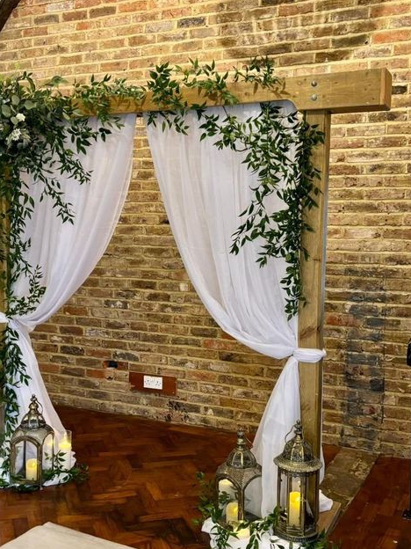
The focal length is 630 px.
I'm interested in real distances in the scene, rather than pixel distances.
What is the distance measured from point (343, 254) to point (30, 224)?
6.16 ft

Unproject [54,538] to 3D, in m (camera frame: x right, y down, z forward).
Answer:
(-0.67, 1.17, 2.75)

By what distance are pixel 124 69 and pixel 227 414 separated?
2503 mm

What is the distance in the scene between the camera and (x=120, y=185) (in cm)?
316

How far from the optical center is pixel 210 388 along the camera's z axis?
14.1 ft

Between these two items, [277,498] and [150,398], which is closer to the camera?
[277,498]

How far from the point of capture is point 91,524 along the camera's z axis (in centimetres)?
291

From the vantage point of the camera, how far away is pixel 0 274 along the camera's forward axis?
3397 mm

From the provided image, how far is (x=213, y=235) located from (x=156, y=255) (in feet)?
5.10

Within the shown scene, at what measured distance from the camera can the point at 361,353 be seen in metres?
3.89

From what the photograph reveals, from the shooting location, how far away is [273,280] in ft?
9.31

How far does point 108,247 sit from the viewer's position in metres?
4.56

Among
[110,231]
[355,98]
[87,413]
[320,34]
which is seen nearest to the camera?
[355,98]

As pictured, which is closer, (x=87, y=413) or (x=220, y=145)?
(x=220, y=145)

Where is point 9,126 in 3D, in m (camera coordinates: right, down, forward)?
(-1.00, -0.75, 3.13)

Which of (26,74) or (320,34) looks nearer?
(26,74)

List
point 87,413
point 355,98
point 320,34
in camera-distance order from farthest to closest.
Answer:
point 87,413 > point 320,34 > point 355,98

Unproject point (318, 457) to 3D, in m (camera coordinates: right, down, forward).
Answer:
(0.49, 0.80, 2.79)

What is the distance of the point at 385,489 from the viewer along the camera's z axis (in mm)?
3410

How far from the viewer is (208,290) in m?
3.01

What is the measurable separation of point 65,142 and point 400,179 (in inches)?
76.0

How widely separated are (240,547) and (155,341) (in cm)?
196

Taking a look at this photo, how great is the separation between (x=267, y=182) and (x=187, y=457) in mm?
1865
